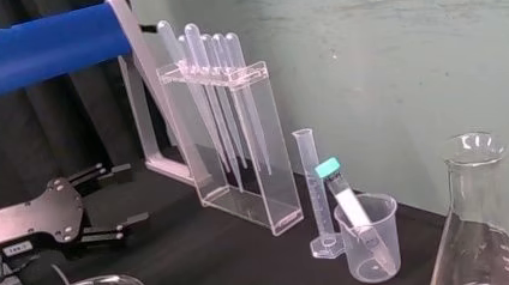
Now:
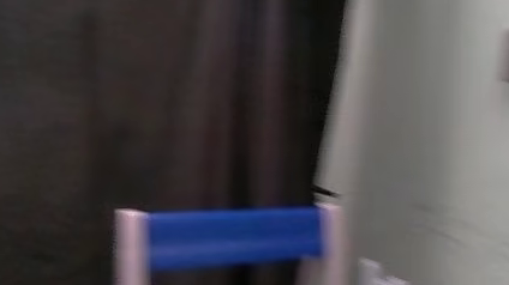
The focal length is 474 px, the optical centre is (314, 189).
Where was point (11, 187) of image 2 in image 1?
out of view
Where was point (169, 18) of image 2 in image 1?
out of view
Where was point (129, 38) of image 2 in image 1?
out of view
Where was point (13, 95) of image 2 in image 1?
out of view
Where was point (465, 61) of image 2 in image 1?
out of view
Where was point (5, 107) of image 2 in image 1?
out of view
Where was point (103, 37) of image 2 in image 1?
out of view
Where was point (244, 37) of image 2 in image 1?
out of view
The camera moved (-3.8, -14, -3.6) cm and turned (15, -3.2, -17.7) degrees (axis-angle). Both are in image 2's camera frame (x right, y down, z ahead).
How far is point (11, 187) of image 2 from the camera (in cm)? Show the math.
Same point in image 1: out of view, so can't triangulate
Depth: about 108.9 cm
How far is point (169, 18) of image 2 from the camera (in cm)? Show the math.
Same point in image 1: out of view, so can't triangulate
Depth: about 104.1 cm
